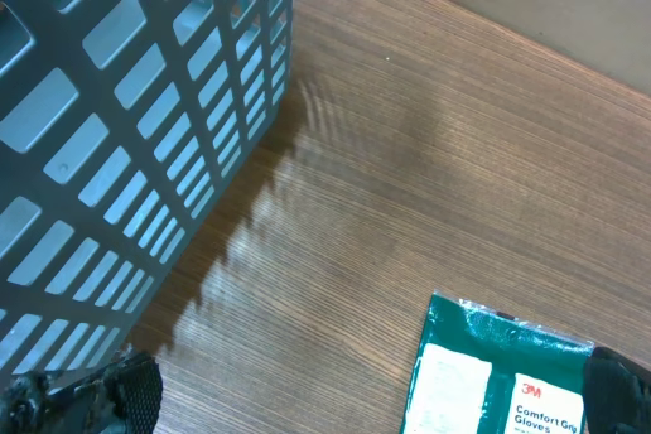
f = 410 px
Operator: Find the distance between the grey basket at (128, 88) and the camera. Measure in meters. Answer in a sentence.
Robot: The estimated depth of the grey basket from the camera is 0.157 m.
Operator: The package: how far in front of the fingers, along the direction the hand points (meters)? Answer in a sentence.
Robot: The remaining forward travel before the fingers are even with the package is 0.142 m.
Operator: is the grey basket more right than the gripper fingers
Reply YES or NO.
Robot: NO
Operator: hmm, the package... left of my hand or right? Answer in a sentence.
Robot: To center on the package, the arm must translate right.
Operator: image from the wrist: is it up or down to get on the package
Answer in a sentence.
Robot: For pointing at the package, the required shift in the wrist image is down.
